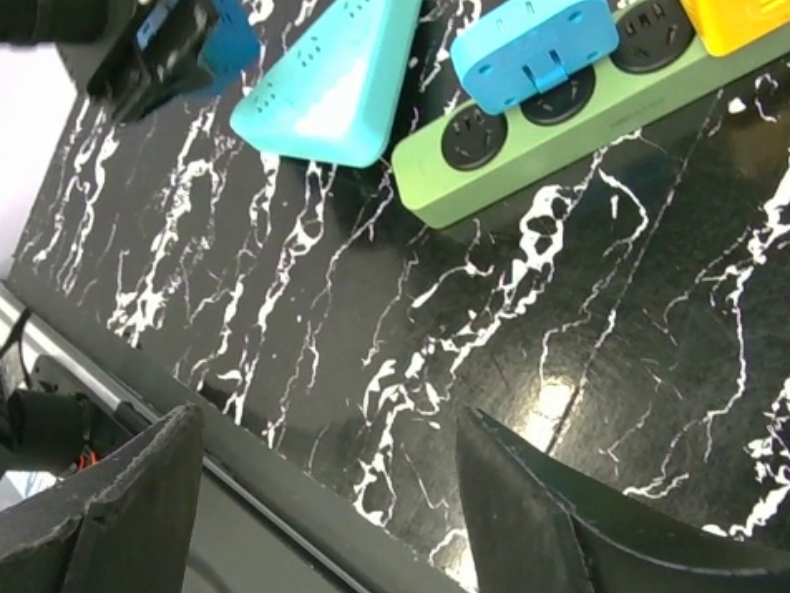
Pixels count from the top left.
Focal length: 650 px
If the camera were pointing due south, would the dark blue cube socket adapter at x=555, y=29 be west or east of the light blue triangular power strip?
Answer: West.
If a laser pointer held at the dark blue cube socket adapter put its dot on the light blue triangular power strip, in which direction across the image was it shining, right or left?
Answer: Left.
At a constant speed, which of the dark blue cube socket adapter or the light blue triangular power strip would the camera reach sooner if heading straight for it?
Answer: The dark blue cube socket adapter.
